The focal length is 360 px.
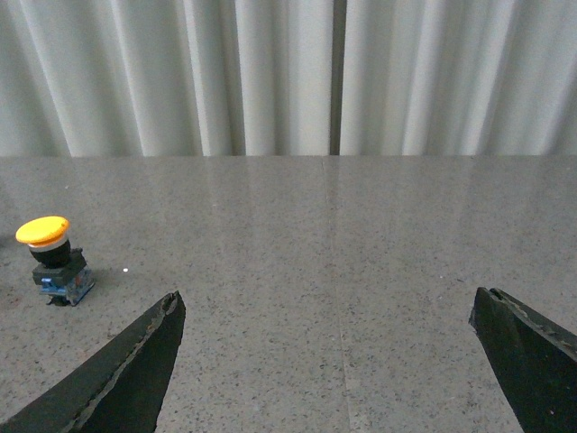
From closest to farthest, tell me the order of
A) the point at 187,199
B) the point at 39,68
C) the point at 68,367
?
the point at 68,367 → the point at 187,199 → the point at 39,68

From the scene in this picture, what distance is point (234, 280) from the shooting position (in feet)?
1.177

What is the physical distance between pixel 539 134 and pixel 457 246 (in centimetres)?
41.8

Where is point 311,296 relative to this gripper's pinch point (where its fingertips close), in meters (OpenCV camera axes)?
(0.013, 0.049, 0.237)

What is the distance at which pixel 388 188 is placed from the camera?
539mm

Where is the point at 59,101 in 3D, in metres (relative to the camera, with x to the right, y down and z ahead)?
(-0.413, -0.215, 0.642)

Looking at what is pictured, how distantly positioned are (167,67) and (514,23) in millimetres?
582

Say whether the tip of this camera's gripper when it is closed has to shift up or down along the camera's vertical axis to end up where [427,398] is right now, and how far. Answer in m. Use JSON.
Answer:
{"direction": "down", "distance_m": 0.101}

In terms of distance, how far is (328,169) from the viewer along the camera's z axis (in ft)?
1.991

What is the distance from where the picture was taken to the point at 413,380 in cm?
26.0

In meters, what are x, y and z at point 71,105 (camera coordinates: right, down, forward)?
(-0.396, -0.211, 0.649)

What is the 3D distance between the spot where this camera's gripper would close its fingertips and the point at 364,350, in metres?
0.206

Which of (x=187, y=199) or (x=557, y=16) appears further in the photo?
(x=557, y=16)

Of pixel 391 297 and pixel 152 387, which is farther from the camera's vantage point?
pixel 391 297

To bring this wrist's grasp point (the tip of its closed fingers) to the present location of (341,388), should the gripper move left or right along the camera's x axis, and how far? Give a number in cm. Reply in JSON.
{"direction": "right", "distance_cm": 3.0}

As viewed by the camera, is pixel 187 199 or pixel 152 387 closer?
pixel 152 387

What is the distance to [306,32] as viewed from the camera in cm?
58.3

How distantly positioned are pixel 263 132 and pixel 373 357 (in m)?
0.495

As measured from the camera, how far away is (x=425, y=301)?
329mm

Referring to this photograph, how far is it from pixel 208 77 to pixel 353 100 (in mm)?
258

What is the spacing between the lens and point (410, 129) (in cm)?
65.8

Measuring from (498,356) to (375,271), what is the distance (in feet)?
0.926

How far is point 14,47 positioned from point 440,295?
0.792 m

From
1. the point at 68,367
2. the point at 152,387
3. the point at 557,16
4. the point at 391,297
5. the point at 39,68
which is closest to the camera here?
the point at 152,387

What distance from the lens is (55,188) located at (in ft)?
1.812

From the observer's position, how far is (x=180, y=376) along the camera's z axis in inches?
10.42

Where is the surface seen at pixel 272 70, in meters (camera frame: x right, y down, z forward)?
(-0.029, -0.265, 0.632)
